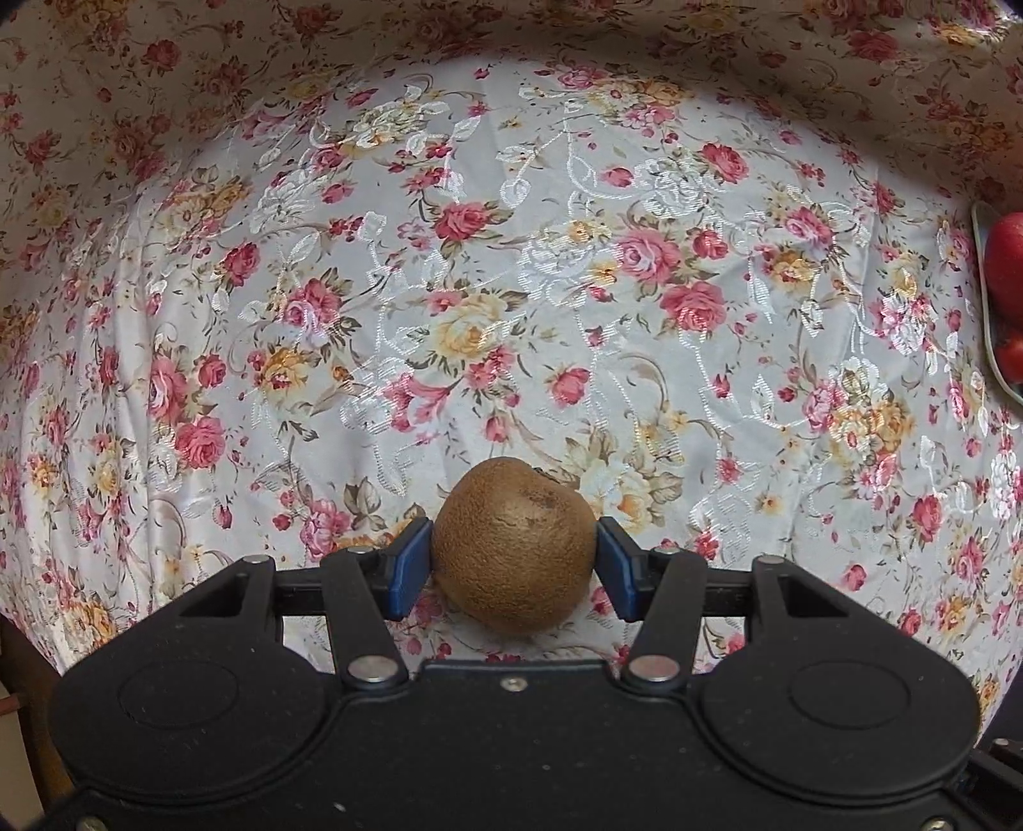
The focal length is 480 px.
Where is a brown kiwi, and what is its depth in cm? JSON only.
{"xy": [513, 543], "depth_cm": 12.2}
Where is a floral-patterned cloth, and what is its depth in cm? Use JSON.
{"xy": [318, 261], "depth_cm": 20.0}
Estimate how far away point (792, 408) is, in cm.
18.2
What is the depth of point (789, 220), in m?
0.196
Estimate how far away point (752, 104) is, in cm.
21.0
